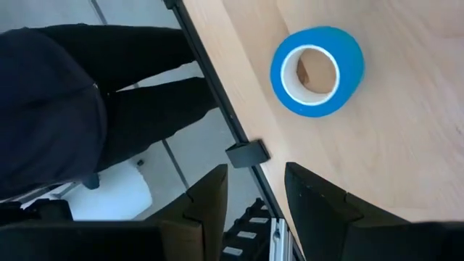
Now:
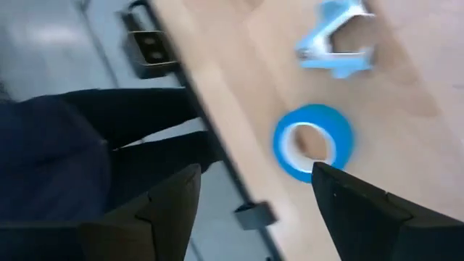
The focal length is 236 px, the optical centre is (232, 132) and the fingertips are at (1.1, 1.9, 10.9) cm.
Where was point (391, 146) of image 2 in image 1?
[404, 77]
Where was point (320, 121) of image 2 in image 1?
[326, 45]
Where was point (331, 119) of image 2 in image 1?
[340, 43]
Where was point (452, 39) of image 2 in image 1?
out of view
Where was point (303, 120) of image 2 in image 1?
[307, 43]
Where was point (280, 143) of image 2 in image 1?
[278, 73]
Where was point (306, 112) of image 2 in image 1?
[311, 34]
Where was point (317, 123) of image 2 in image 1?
[324, 47]
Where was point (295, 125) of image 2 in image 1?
[298, 48]
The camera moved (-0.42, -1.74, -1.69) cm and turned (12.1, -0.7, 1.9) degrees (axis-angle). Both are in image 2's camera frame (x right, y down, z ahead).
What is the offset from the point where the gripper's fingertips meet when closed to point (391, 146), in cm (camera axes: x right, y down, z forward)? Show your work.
In image 1: (404, 77)
Lens distortion: small
With the camera's turn undone = (404, 77) rotated by (-12.1, 0.7, -1.9) degrees = (402, 122)
Shift in y = 122 − 146 = -24 px
Pixels from centre = 122 − 132 = -10 px
Depth = (focal length × move down − pixels from centre × move ahead) ÷ shift = (236 × (-1.74) − (-10) × (-1.69)) ÷ (-24) = (-410.64 − 16.9) ÷ (-24) = -427.54 ÷ (-24) = 17.8 cm
Right of the camera = (x − centre x) × depth ÷ focal length = (391 − 232) × 17.8 ÷ 236 = 12.0 cm
Down from the camera = (y − centre y) × depth ÷ focal length = (146 − 132) × 17.8 ÷ 236 = 1.1 cm
Offset = (right, down, depth) − fingertips = (12.0, 1.1, 17.8) − (1.1, 1.9, 10.9) = (10.9, -0.8, 6.9) cm
If I closed now, would that point be between the fingertips? no
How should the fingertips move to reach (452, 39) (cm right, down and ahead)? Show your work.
In image 1: out of view, so can't triangulate
Depth by eye ≈ 13.5 cm
Right of the camera = (x − centre x) × depth ÷ focal length = (452 − 232) × 13.5 ÷ 236 = 12.6 cm
Down from the camera = (y − centre y) × depth ÷ focal length = (39 − 132) × 13.5 ÷ 236 = -5.3 cm
Offset = (right, down, depth) − fingertips = (12.6, -5.3, 13.5) − (1.1, 1.9, 10.9) = (11.5, -7.2, 2.6) cm
If I closed now, would that point be between the fingertips? no
